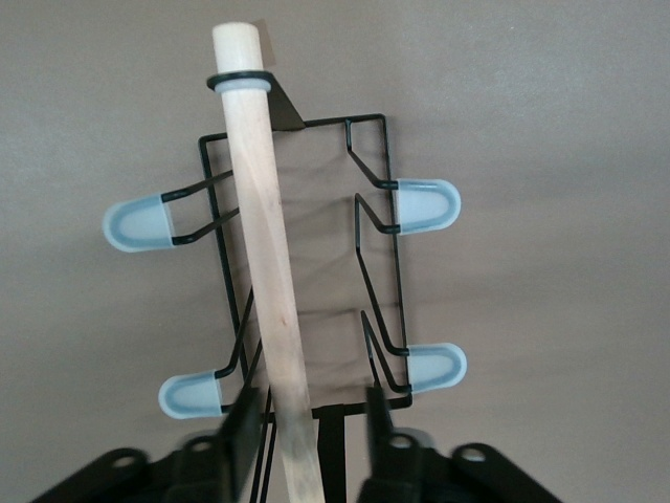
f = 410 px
point (335,342) camera distance (mm) = 321
foreground pick, point (270,340) vs point (510,286) = point (270,340)
3D dist point (479,274) to point (436,468) (mm) = 221
point (436,468) camera depth (mm) = 110
viewer distance to point (331,51) (mm) = 274
depth of point (170,293) (mm) = 311
point (479,274) depth from viewpoint (mm) = 311
